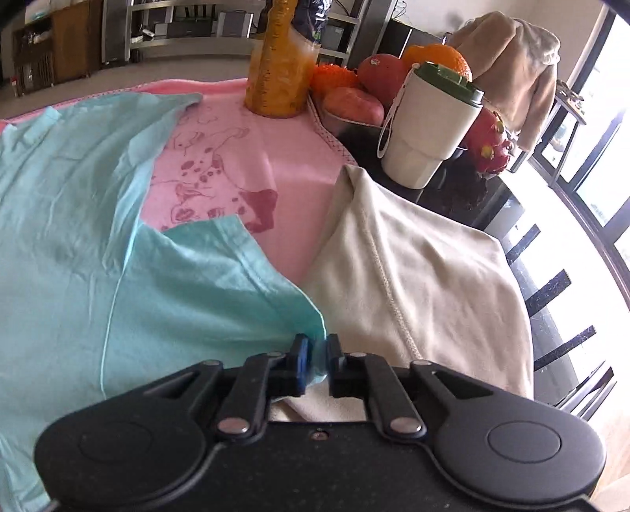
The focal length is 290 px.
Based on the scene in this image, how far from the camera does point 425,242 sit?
23.2 centimetres

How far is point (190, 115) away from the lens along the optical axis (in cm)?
33.1

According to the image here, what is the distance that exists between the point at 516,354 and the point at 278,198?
0.809 ft

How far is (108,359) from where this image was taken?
0.455 ft

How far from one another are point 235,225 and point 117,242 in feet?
0.32

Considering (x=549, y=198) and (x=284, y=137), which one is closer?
(x=284, y=137)

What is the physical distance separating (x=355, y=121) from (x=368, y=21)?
208.9 cm

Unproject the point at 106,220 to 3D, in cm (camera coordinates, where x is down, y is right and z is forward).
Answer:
(-4.2, -17.9, 19.4)

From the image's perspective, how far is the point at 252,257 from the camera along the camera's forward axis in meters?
0.19

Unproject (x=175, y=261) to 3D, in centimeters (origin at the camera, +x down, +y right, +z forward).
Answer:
(-0.6, -9.7, 17.8)

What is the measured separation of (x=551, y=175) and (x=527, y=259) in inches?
97.54

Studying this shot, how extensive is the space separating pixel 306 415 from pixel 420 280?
0.408 feet

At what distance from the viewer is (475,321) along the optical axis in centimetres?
19.9

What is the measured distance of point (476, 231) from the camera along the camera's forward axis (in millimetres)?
291

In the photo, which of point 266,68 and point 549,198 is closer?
point 266,68

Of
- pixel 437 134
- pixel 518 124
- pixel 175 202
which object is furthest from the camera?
pixel 518 124

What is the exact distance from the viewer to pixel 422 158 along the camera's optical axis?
12.02 inches

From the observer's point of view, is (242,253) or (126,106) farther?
(126,106)

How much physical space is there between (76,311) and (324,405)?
0.574ft

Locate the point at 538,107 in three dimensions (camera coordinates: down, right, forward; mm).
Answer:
(-900, 1197, 1080)

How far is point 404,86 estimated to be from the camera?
0.915 feet

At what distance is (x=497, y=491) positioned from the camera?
0.03 metres

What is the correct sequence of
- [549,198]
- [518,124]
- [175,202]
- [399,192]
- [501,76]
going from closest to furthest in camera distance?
1. [175,202]
2. [399,192]
3. [501,76]
4. [518,124]
5. [549,198]
